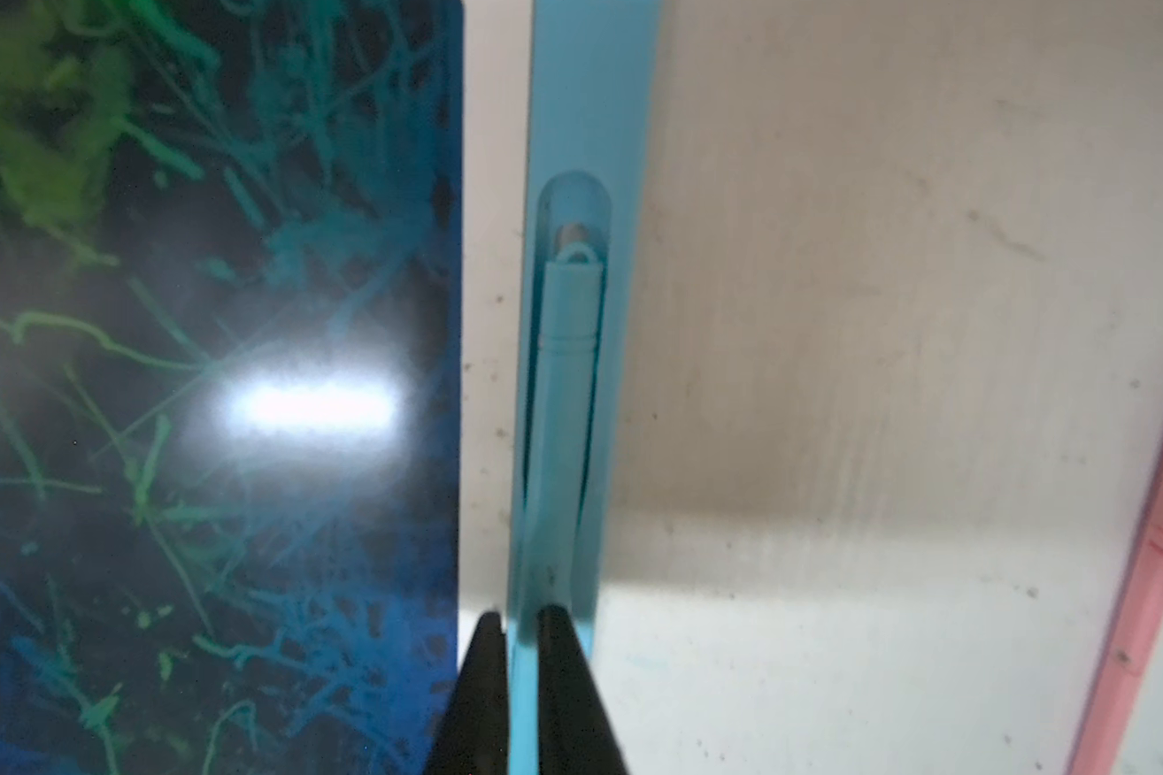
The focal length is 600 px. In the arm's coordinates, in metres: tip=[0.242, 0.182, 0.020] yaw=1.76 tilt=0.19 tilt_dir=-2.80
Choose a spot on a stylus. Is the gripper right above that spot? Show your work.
Stylus: pixel (563, 422)
Going straight down, the gripper lands at: (510, 604)
Error right in the picture ≈ 0.008 m
Error up in the picture ≈ 0.033 m
Picture right, in the arm's axes = (cos(yaw), sin(yaw)) = (cos(1.76), sin(1.76)) = (-0.188, 0.982)
Picture up, in the arm's axes = (-sin(yaw), cos(yaw)) = (-0.982, -0.188)
Move = error right · picture right + error up · picture up = 0.008 · (-0.188, 0.982) + 0.033 · (-0.982, -0.188) = (-0.034, 0.002) m
Goal = tip + move = (0.242, 0.182) + (-0.034, 0.002) = (0.208, 0.184) m
Length of the move = √((-0.034)² + 0.002²) = 0.034 m
Lined up (within 0.02 m)? 0.034 ≥ 0.02, so no
